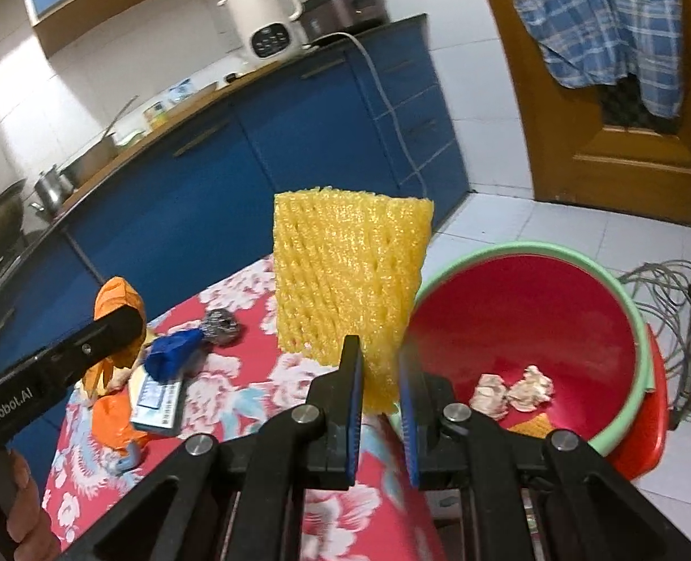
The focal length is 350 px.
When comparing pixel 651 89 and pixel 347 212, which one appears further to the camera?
pixel 651 89

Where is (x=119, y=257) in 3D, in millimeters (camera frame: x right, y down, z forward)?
(-490, -40, 633)

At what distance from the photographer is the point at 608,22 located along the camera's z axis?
1.555 ft

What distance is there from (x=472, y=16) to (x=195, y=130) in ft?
3.004

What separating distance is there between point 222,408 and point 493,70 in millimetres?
1199

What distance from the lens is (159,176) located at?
64.6cm

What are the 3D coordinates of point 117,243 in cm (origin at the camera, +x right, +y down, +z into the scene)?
(-48.9, -6.9, 62.5)

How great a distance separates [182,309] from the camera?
52.2cm

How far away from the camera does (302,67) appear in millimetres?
770

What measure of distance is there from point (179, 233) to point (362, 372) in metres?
0.718

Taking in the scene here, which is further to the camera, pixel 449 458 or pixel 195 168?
pixel 195 168

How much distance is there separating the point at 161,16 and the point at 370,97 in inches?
33.95

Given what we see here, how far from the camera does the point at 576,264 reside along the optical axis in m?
0.292

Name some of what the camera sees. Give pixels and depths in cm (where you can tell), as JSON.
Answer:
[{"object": "red basin", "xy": [529, 313], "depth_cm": 37.1}, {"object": "yellow foam fruit net", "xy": [348, 279]}]

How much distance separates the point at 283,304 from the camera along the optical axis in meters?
0.153

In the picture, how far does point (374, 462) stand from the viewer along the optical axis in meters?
0.223

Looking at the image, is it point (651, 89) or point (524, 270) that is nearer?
point (524, 270)

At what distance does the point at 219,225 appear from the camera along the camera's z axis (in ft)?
2.521
